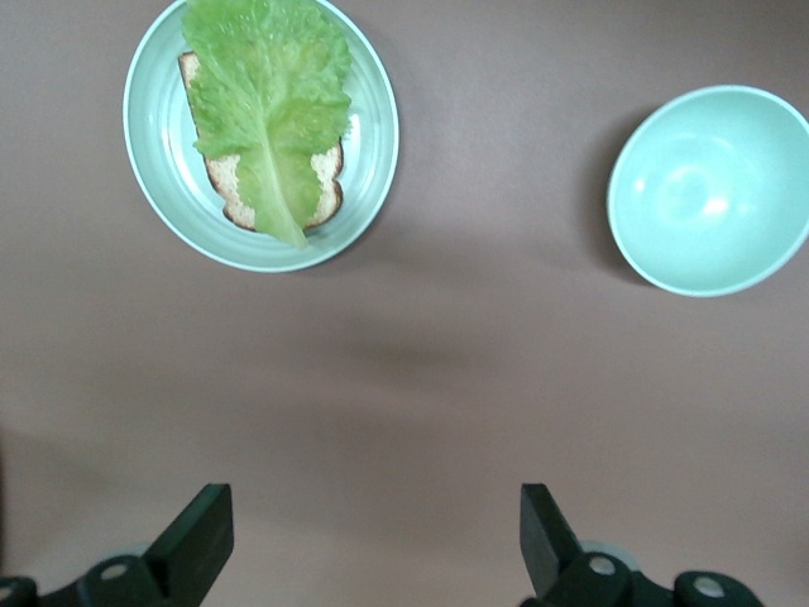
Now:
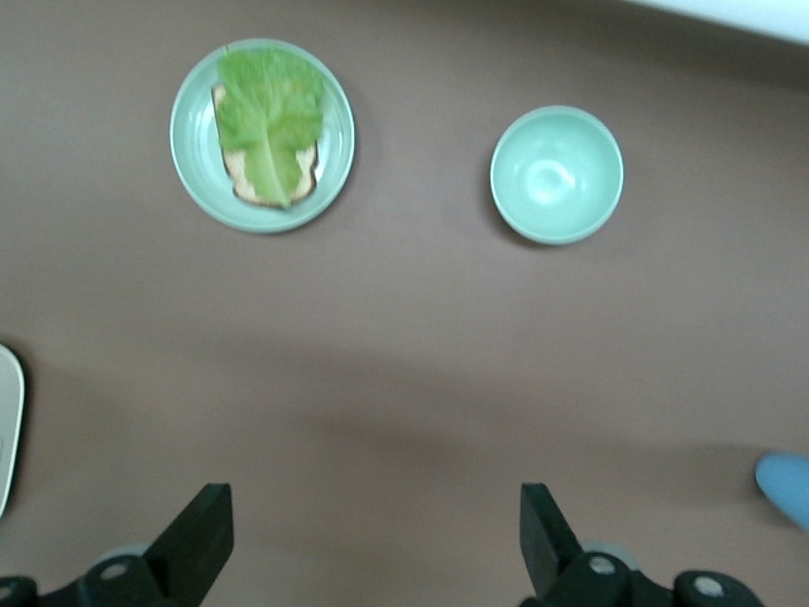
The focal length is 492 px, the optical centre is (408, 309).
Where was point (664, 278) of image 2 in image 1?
out of view
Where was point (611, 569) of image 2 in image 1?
on the gripper
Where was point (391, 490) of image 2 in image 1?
[450, 577]
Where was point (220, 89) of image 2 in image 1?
[192, 58]
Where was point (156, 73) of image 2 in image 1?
[94, 33]
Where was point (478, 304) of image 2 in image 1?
[571, 360]
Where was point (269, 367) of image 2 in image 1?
[292, 439]
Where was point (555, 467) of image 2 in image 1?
[659, 554]
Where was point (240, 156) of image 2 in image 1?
[230, 163]
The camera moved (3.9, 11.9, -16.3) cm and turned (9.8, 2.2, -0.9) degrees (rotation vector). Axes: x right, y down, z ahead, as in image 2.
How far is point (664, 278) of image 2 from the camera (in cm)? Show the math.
Match in image 1: out of view, so can't triangulate
Depth by eye ≈ 55.4 cm
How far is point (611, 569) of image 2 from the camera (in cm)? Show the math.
Match in image 1: it moves with the camera, so can't triangulate
Depth by eye ≈ 10.1 cm
